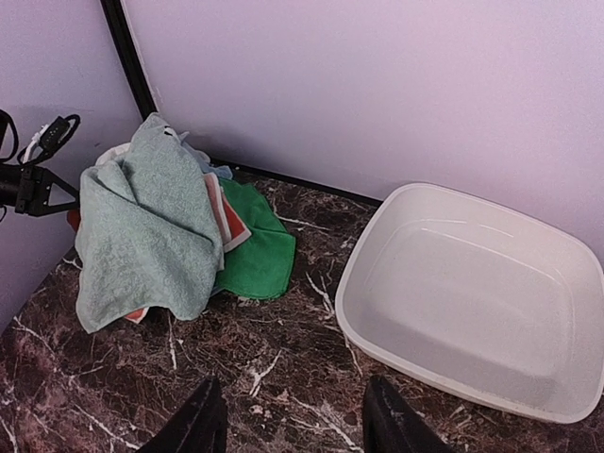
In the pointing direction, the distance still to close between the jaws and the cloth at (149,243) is 9.3 in.
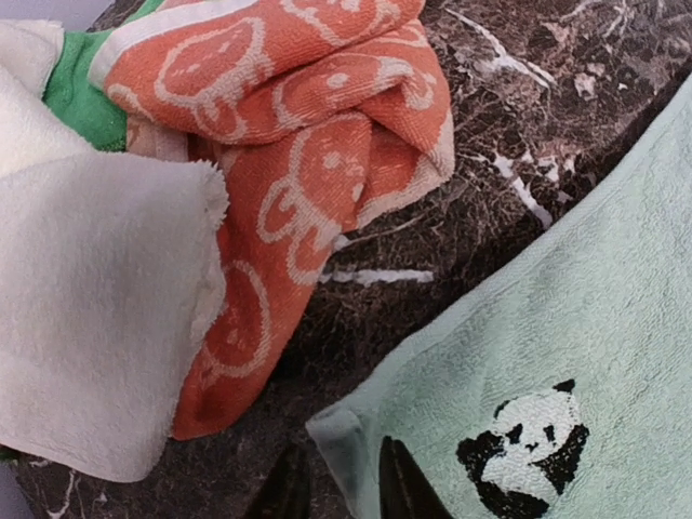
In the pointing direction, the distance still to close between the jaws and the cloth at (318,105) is 2.8 in.
